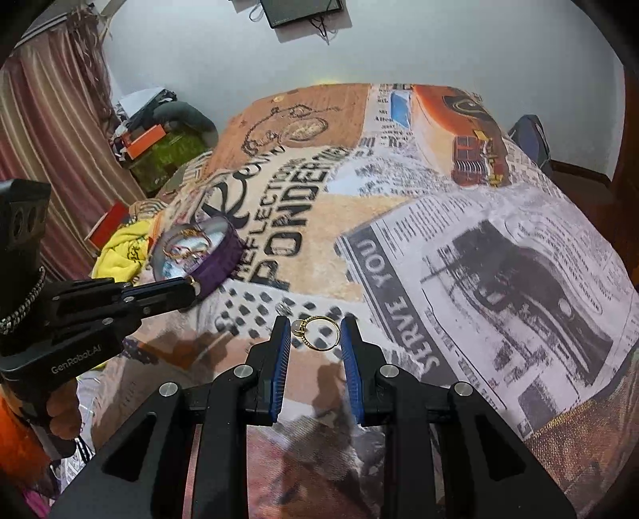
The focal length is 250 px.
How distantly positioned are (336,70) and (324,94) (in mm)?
716

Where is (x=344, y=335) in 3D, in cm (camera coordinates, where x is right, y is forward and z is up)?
(1.5, 10.8, -3.2)

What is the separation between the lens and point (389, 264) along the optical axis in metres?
0.20

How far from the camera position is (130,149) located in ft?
3.72

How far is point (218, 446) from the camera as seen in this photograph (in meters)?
0.04

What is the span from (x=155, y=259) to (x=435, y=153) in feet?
1.51

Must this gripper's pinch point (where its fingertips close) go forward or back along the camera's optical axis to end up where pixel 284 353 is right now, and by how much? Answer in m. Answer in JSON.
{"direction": "back", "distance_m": 0.039}

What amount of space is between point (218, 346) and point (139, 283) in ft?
0.70

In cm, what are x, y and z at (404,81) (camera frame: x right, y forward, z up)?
(49.9, 98.7, 98.6)

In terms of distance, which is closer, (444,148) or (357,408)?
(357,408)

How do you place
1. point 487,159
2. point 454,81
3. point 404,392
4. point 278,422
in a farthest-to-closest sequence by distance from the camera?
point 454,81
point 487,159
point 278,422
point 404,392

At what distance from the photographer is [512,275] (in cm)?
14.0

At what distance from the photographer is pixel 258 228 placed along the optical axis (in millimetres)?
260

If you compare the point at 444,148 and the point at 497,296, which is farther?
the point at 444,148

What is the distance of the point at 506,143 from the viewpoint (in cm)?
34.4

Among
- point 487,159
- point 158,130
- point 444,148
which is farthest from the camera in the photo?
point 158,130

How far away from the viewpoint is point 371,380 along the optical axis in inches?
2.97

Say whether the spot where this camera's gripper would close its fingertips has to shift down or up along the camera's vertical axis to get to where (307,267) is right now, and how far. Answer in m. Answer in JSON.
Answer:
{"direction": "up", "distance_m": 0.034}

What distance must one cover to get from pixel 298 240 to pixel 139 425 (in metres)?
0.20

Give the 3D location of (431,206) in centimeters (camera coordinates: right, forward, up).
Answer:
(11.2, 20.6, 5.4)

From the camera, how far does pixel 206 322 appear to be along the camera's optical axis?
20.3 centimetres

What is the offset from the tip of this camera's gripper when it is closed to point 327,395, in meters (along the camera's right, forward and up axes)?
(0.009, 0.018, -0.050)

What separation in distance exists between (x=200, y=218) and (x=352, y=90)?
0.59 meters

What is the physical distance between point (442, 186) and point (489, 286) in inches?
5.34

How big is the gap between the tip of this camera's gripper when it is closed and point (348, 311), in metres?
0.06

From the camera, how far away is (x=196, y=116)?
4.383 feet

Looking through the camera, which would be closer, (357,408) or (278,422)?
(357,408)
